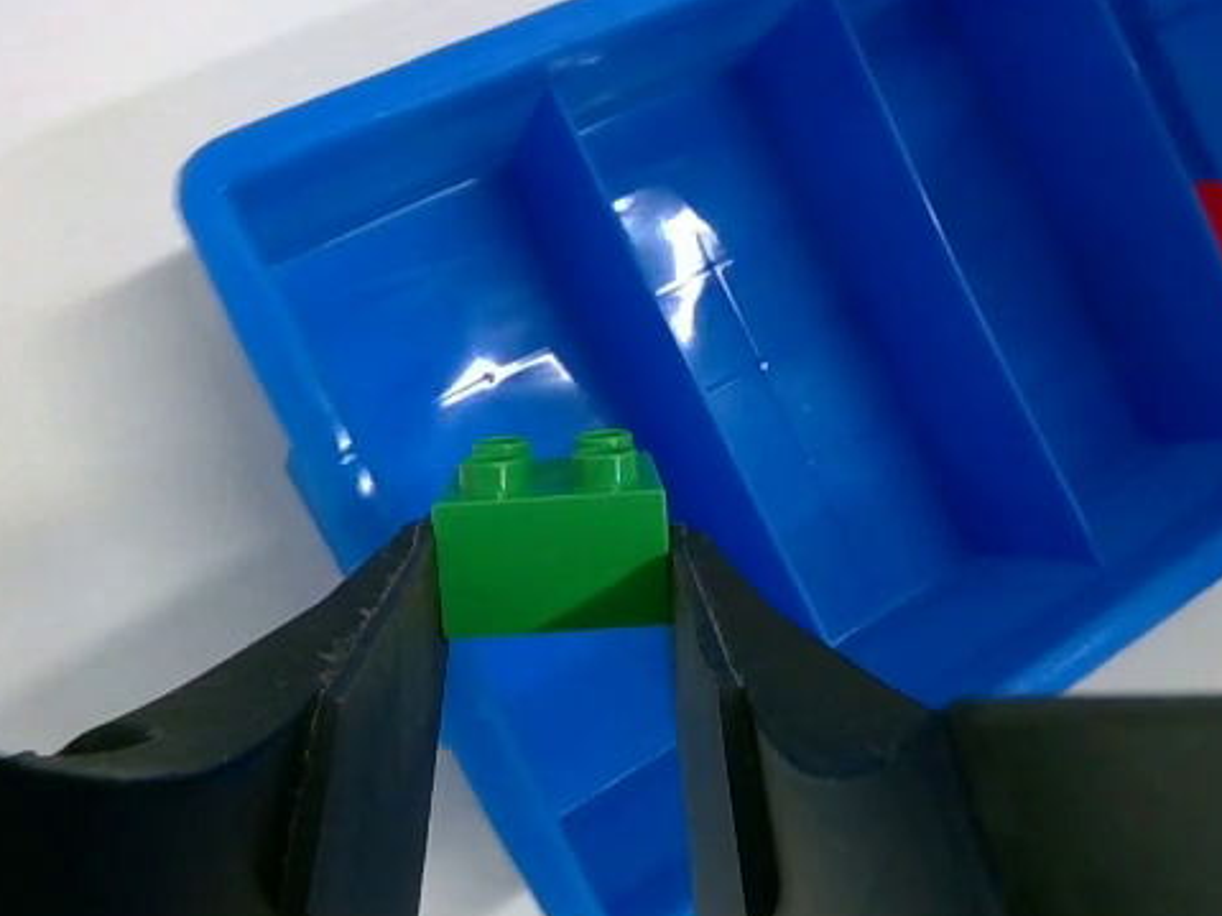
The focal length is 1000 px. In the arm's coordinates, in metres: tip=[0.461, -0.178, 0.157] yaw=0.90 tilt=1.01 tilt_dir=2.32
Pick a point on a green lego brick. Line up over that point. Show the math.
Green lego brick: pixel (552, 544)
Going straight down, the gripper lands at: (558, 548)
Offset right in the image ≈ -0.003 m
Offset up in the image ≈ 0.000 m
Image right, in the arm's axes = (cos(yaw), sin(yaw)) = (cos(0.90), sin(0.90)) = (0.622, 0.783)
Image up, in the arm's axes = (-sin(yaw), cos(yaw)) = (-0.783, 0.622)
Move = offset right × image right + offset up × image up = -0.003 × (0.622, 0.783) + 0.000 × (-0.783, 0.622) = (-0.002, -0.002) m
Goal = tip + move = (0.461, -0.178) + (-0.002, -0.002) = (0.459, -0.180) m
Length of the move = √((-0.002)² + (-0.002)²) = 0.003 m
Lined up before moving (within 0.02 m)? 0.003 < 0.02, so yes
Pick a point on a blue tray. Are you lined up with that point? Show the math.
Blue tray: pixel (817, 205)
Going straight down, the gripper lands at: (558, 548)
Offset right in the image ≈ 0.109 m
Offset up in the image ≈ 0.106 m
Image right, in the arm's axes = (cos(yaw), sin(yaw)) = (cos(0.90), sin(0.90)) = (0.622, 0.783)
Image up, in the arm's axes = (-sin(yaw), cos(yaw)) = (-0.783, 0.622)
Move = offset right × image right + offset up × image up = 0.109 × (0.622, 0.783) + 0.106 × (-0.783, 0.622) = (-0.015, 0.151) m
Goal = tip + move = (0.461, -0.178) + (-0.015, 0.151) = (0.446, -0.027) m
Length of the move = √((-0.015)² + 0.151²) = 0.152 m
Lined up (within 0.02 m)? 0.152 ≥ 0.02, so no
